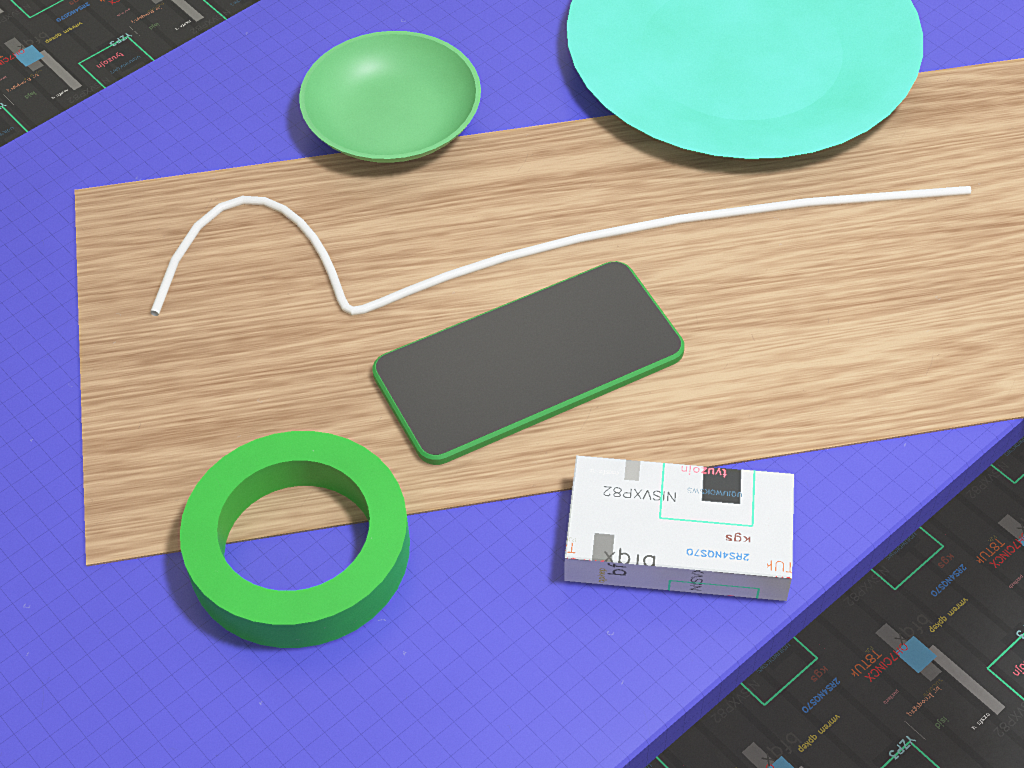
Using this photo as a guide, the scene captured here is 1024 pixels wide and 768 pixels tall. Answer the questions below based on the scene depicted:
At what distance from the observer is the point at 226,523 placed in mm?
860

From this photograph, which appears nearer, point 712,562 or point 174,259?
point 712,562

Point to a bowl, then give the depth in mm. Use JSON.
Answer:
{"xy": [390, 96], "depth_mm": 1048}

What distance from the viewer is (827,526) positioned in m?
0.866

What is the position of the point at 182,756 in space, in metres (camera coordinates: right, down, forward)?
(-0.155, 0.176, 0.797)

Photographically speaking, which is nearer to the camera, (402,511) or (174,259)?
(402,511)

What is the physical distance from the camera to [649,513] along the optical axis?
2.763 ft

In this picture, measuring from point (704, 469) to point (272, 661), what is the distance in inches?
9.27

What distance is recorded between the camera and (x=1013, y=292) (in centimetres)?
95.2

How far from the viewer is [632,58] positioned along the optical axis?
106.1 cm

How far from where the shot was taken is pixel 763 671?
1.720m

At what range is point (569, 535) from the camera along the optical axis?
835 mm

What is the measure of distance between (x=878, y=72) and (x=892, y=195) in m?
0.095

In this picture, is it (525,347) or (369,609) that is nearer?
(369,609)

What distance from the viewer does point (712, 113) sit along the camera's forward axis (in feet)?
3.393

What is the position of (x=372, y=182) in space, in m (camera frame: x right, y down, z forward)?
(-0.083, -0.120, 1.011)

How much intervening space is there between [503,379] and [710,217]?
0.169 metres

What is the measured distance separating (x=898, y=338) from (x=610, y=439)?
0.571 ft

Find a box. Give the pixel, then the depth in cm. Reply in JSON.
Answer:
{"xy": [681, 528], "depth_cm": 83.7}
